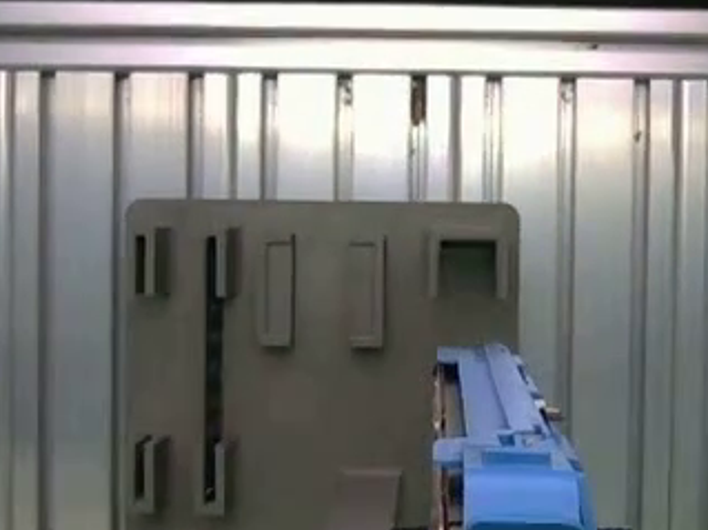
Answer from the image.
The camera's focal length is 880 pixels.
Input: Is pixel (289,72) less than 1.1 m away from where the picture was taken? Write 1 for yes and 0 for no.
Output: 1
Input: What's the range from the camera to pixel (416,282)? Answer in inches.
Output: Looks like 18.3 in.
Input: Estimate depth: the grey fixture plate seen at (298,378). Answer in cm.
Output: Approximately 47.3 cm.
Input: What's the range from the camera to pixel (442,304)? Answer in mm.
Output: About 463 mm from the camera.
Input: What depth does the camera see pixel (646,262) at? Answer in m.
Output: Pixel (646,262) sits about 0.462 m away.
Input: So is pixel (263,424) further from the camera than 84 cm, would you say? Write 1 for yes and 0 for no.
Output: 0
